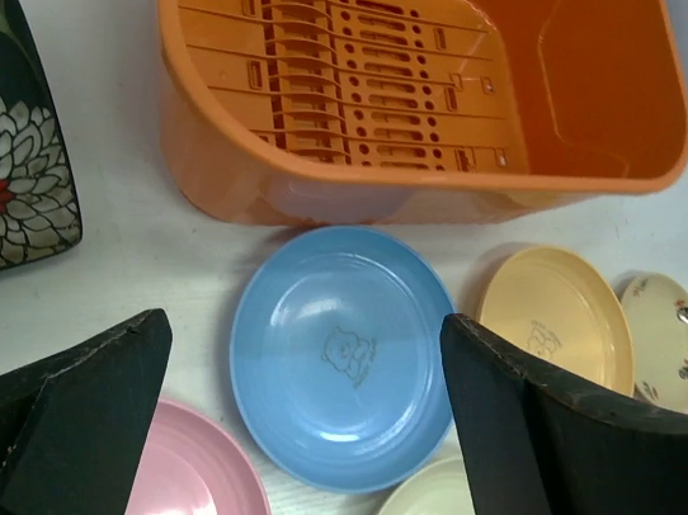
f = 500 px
[request] is the bin @ (432, 84) behind the blue plate @ (342, 352) depth-wise
Return a boolean.
[reply] True
[request] is the spot at pixel (20, 327) behind the spot at pixel (463, 378) depth-wise
Return a boolean.
[reply] True
[request] is the spot at pixel (354, 501) behind the spot at pixel (401, 98) depth-wise
Return a boolean.
[reply] False
[request] is the spot at pixel (566, 164) behind the spot at pixel (151, 102) depth-wise
Return a boolean.
[reply] True
[request] What's the distance to the spot at pixel (78, 315) from the camera position? Reply in plain English.
[reply] Depth: 31.8 centimetres.
[request] Distance of the spot at pixel (151, 102) relative to the blue plate @ (342, 352)? Reply in plain English.
[reply] approx 24.2 centimetres
